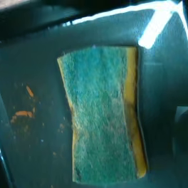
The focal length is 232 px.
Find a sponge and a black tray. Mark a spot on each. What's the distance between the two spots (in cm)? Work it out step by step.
Sponge: pixel (105, 113), depth ≈ 15.7 cm
Black tray: pixel (178, 107), depth ≈ 17.6 cm
Gap across the image ≈ 5.5 cm
Depth gap = 17.6 - 15.7 = 1.9 cm
Total distance = √(gap across the image² + depth gap²) = √(5.5² + 1.9²) = 5.8 cm
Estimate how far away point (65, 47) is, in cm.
17.7
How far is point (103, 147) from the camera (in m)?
0.159
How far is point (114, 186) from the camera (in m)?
0.195
